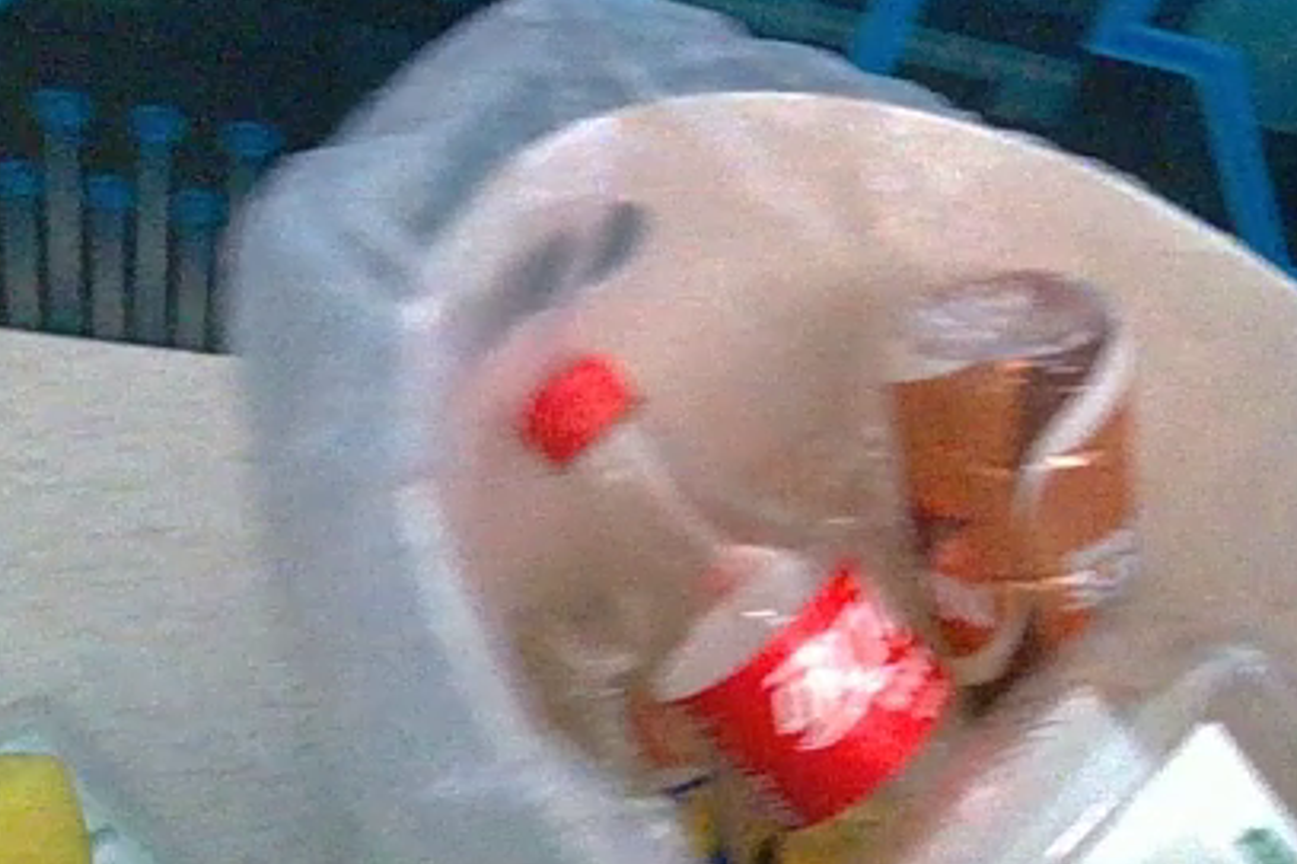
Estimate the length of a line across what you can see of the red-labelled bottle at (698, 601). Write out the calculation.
Real size ≈ 13.2 cm
Endpoints: (527, 415), (890, 808)
Size in pixels = sqrt((890 - 527)^2 + (808 - 415)^2) = 535 px
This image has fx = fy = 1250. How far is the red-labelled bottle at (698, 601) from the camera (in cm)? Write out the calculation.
Depth = focal length * real size / size in pixels = 1250 * 13.2 / 535 = 30.8 cm
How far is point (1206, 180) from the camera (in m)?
0.605
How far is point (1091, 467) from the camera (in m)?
0.296
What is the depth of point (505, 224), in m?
0.253
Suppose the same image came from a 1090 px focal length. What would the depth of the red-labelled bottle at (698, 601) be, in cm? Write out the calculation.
Depth = focal length * real size / size in pixels = 1090 * 13.2 / 535 = 26.9 cm
